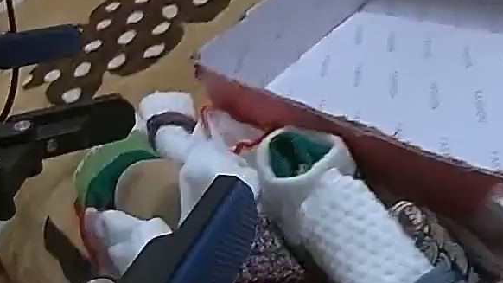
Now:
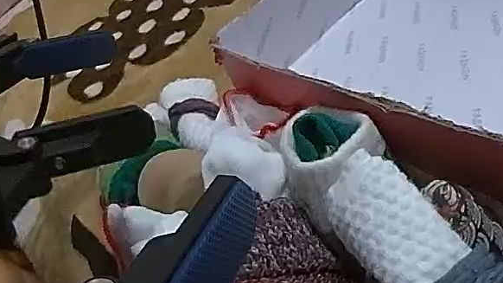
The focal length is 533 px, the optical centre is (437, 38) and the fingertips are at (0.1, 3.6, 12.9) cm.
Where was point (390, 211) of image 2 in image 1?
[358, 227]
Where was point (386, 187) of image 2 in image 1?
[356, 205]
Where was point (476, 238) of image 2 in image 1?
[438, 257]
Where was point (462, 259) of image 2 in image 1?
[424, 275]
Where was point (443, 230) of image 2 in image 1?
[408, 247]
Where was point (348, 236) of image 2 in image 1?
[318, 249]
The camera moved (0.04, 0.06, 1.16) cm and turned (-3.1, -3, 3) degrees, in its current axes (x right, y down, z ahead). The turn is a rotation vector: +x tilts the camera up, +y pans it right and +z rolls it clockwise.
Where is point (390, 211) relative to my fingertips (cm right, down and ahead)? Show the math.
Same point in image 1: (358, 227)
Lens distortion: too large to triangulate
Depth ≈ 14.3 cm
Right of the camera ≈ -1.3 cm
Down from the camera ≈ 4.8 cm
Offset = (right, down, depth) - fingertips = (-1.3, 4.8, 14.3) - (0.1, 3.6, 12.9) = (-1.4, 1.2, 1.4) cm
Between the fingers? maybe
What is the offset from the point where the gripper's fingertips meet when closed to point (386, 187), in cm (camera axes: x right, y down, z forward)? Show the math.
Same point in image 1: (356, 205)
Lens distortion: too large to triangulate
Depth ≈ 14.7 cm
Right of the camera = (x - centre x) · depth / focal length = (386 - 437) · 14.7 / 533 = -1.4 cm
Down from the camera = (y - centre y) · depth / focal length = (187 - 38) · 14.7 / 533 = 4.1 cm
Offset = (right, down, depth) - fingertips = (-1.4, 4.1, 14.7) - (0.1, 3.6, 12.9) = (-1.5, 0.5, 1.8) cm
Between the fingers? no
